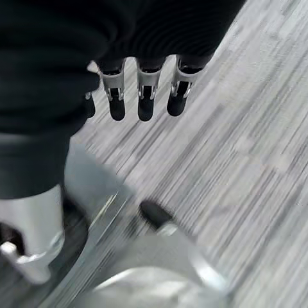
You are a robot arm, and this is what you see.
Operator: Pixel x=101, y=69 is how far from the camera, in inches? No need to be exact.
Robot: Roughly 4 in.
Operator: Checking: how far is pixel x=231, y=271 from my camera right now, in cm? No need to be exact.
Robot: Roughly 54 cm.
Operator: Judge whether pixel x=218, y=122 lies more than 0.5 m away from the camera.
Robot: Yes.
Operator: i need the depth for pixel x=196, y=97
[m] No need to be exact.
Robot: Roughly 0.71 m.
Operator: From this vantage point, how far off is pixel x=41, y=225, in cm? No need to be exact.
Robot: Roughly 10 cm.
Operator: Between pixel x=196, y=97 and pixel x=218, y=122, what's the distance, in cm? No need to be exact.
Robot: Roughly 11 cm.
